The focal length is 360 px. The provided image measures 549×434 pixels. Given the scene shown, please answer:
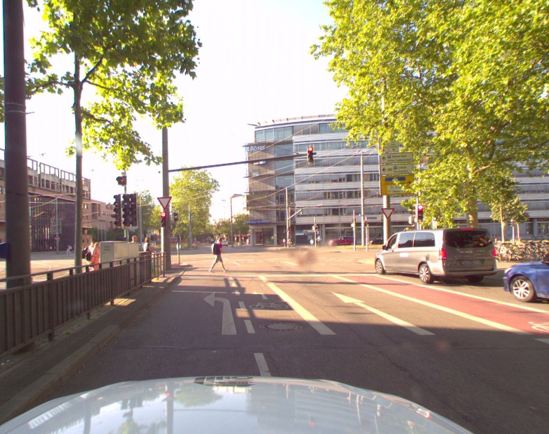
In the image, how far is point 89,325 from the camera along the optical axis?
5.56 meters

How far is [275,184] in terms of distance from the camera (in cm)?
7641

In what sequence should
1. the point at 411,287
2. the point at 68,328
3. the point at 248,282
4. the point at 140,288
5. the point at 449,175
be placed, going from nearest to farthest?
1. the point at 68,328
2. the point at 140,288
3. the point at 411,287
4. the point at 248,282
5. the point at 449,175

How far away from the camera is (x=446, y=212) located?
71.5 feet

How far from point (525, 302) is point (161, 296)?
883cm

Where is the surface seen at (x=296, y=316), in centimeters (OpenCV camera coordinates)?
(39, 194, 715)

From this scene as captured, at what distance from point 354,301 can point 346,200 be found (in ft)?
218

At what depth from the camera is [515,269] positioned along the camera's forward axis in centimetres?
975

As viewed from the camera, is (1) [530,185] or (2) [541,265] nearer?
(2) [541,265]

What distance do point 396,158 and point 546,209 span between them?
235 ft

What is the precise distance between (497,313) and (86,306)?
7.99 metres

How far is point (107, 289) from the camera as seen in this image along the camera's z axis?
23.4 ft

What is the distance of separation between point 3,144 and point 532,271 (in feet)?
35.3

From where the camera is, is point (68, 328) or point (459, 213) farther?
point (459, 213)

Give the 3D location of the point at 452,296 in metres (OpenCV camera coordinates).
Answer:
(4.43, 2.05, 9.93)

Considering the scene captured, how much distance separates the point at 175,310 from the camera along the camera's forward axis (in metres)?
7.56

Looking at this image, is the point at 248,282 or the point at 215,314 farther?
the point at 248,282

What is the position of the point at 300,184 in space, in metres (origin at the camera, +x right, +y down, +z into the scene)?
(4.52, -6.29, 74.46)

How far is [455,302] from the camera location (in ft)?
30.1

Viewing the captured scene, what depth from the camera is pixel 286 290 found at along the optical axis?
10.9m

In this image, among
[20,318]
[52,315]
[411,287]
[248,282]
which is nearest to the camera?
[20,318]

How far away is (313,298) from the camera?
9.58 meters

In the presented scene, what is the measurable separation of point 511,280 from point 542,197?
83.7 metres
